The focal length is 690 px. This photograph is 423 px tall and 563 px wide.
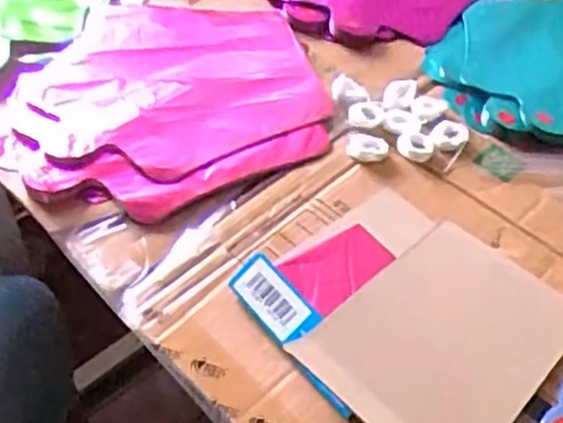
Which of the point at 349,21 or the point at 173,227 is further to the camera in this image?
the point at 349,21

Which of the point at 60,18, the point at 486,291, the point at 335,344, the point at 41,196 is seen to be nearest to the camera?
the point at 335,344

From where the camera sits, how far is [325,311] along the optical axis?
42.6 centimetres

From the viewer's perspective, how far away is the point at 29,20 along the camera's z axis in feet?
2.09

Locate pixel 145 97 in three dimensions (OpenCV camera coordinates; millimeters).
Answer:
(-109, -91, 561)

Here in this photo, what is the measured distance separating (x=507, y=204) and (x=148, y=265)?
0.867 feet

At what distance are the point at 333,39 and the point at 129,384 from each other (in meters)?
0.71

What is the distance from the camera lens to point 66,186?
49.9 cm

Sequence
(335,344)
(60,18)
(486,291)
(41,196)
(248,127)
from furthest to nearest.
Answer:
(60,18) → (248,127) → (41,196) → (486,291) → (335,344)

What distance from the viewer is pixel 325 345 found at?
0.41m

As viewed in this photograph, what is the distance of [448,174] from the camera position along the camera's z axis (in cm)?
53.1

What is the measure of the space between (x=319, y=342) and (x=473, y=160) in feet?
0.72

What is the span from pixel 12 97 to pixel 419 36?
1.220ft

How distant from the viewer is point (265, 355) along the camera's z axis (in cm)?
42.2

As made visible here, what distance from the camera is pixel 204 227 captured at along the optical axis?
491 mm

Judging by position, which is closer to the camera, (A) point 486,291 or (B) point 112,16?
(A) point 486,291

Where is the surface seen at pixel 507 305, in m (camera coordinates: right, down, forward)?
(0.145, 0.060, 0.442)

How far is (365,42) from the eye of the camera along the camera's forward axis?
652 millimetres

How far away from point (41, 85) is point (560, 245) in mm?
421

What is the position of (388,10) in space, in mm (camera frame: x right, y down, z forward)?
(103, -193, 665)

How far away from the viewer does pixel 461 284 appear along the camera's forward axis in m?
0.45

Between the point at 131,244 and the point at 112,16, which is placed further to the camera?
the point at 112,16

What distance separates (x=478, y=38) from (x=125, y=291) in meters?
0.42
